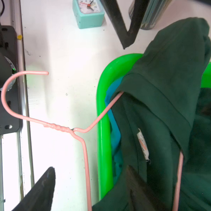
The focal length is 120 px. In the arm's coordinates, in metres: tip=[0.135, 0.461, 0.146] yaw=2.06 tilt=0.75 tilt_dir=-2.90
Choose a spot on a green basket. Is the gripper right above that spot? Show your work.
Green basket: pixel (102, 127)
Going straight down, the gripper lands at: (76, 153)
Error right in the picture ≈ 0.019 m
Error up in the picture ≈ 0.036 m
Picture right, in the arm's axes = (cos(yaw), sin(yaw)) = (cos(2.06), sin(2.06)) = (-0.470, 0.883)
Picture up, in the arm's axes = (-sin(yaw), cos(yaw)) = (-0.883, -0.470)
Move = error right × picture right + error up × picture up = 0.019 × (-0.470, 0.883) + 0.036 × (-0.883, -0.470) = (-0.041, 0.000) m
New position = tip + move = (0.135, 0.461) + (-0.041, 0.000) = (0.094, 0.461) m
Length of the move = √((-0.041)² + 0.000²) = 0.041 m
Lined up (within 0.02 m)? 0.041 ≥ 0.02, so no
